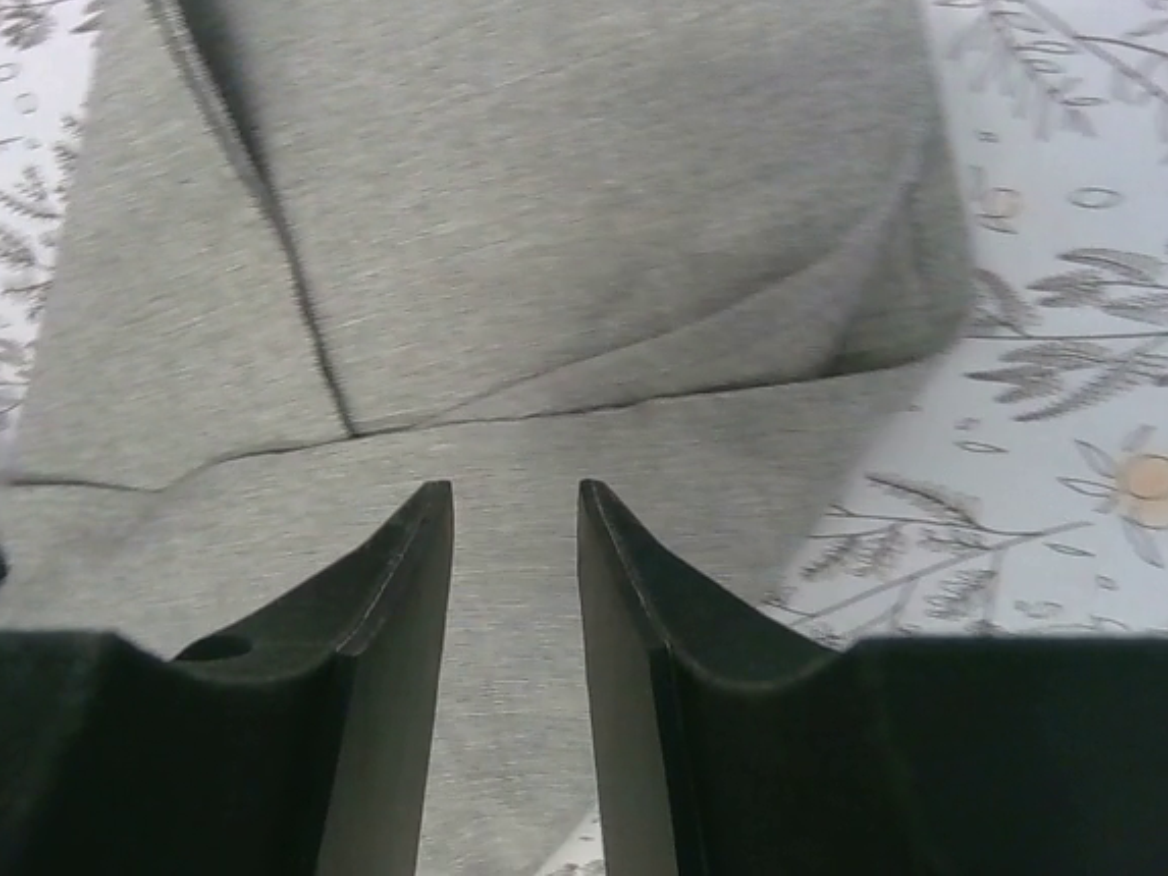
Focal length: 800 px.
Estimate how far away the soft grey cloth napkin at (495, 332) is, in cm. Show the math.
True size: about 21.5 cm
Opposite edges: (73, 192), (856, 453)
Apparent size = sqrt((856 - 73)^2 + (453 - 192)^2) = 825 px
Depth = focal length * true size / apparent size = 800 * 21.5 / 825 = 20.8 cm
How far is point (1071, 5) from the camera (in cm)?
15.2
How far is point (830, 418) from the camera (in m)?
0.187
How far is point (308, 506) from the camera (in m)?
0.232
